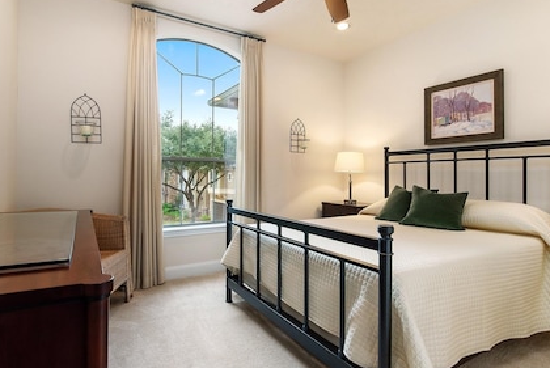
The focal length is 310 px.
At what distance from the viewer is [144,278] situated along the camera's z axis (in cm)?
286

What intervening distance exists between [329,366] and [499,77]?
2934 mm

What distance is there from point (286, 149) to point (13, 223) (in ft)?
10.1

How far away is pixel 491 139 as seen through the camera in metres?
3.09

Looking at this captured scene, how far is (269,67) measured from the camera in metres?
3.84

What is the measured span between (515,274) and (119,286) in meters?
2.74

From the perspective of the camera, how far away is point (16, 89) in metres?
2.38

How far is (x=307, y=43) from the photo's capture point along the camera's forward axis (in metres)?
3.91

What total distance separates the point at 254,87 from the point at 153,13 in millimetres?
1293

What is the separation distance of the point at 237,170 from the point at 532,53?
2913 mm

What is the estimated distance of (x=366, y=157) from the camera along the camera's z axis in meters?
4.26

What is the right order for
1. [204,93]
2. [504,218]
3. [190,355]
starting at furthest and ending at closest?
[204,93], [504,218], [190,355]

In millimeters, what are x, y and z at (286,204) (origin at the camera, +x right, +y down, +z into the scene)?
(108, 267, 4008)

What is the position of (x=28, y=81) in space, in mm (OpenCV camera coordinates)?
(-2167, -892, 2471)

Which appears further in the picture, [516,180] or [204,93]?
[204,93]

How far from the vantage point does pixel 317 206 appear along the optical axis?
4.33m

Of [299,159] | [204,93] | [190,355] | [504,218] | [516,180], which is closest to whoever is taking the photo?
[190,355]

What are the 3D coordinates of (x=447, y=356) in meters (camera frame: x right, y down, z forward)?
(0.77, 0.79, 1.51)

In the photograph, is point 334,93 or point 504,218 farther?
point 334,93

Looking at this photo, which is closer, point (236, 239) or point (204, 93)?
point (236, 239)

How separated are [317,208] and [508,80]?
241cm

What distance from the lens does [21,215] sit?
1.63 meters

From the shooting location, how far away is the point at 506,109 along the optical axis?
302cm
